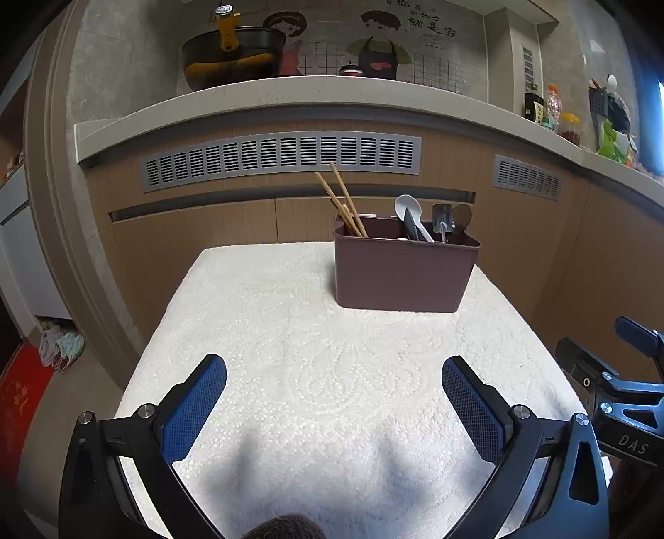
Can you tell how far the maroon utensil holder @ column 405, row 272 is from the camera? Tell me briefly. About 306 millimeters from the camera.
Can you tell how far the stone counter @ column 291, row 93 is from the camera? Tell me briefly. About 352 millimeters from the camera.
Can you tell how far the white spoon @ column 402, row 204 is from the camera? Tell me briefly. About 336 millimeters from the camera.
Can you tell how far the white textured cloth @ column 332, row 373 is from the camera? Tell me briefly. About 254 millimeters from the camera.
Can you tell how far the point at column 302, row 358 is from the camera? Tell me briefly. About 271 millimeters from the camera.
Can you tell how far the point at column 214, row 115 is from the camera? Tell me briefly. About 368 millimeters from the camera.
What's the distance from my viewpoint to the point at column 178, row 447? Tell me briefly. About 60 millimeters.
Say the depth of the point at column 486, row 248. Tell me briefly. 575 millimeters from the camera.
